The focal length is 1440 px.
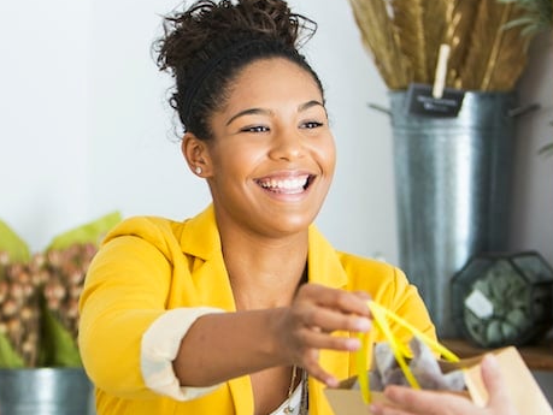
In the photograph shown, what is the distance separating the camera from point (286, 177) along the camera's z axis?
82.7 inches

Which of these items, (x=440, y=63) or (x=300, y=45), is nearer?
(x=300, y=45)

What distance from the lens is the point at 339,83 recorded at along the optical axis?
373cm

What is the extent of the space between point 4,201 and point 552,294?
5.23 ft

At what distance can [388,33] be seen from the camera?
134 inches

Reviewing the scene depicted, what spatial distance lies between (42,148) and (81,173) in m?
0.18

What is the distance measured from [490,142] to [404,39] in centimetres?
33

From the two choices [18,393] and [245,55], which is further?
[18,393]

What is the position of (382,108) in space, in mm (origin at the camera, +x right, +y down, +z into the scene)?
(258, -241, 3543)

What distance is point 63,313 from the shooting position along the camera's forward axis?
3.65m

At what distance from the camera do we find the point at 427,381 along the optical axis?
1555 mm

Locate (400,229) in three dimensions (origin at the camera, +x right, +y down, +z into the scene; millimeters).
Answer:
(290, 51, 3393)

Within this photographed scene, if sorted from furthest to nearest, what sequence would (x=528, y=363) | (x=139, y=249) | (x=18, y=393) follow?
(x=18, y=393) → (x=528, y=363) → (x=139, y=249)

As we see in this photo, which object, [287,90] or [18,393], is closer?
[287,90]

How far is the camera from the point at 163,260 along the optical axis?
82.8 inches

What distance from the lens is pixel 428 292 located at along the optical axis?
3.30 m

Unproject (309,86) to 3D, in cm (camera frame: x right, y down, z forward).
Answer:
(5, -18, 217)

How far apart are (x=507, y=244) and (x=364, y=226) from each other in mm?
420

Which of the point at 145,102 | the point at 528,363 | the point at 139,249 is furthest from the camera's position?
the point at 145,102

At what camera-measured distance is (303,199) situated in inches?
83.2

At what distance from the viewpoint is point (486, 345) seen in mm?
3161

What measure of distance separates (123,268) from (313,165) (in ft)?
1.06

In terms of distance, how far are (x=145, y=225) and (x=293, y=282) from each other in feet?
0.80
